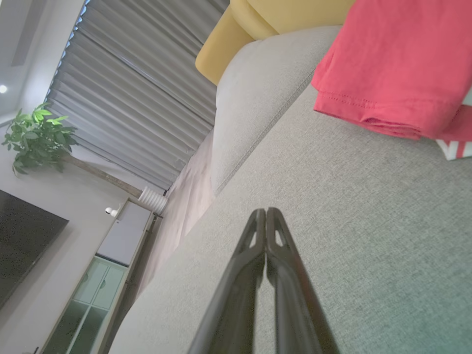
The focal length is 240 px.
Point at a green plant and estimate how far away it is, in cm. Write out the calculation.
Location: (37, 135)
Edges: (22, 173), (52, 117)
Size in the image = √((52 - 22)² + (173 - 117)²) = 64 px
Actual size ≈ 74.5 cm
Depth = focal length × actual size / size in the image = 240 × 74.5 / 64 = 279.4 cm
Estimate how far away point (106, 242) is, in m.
2.371
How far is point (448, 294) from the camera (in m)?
0.116
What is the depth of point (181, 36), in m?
3.057
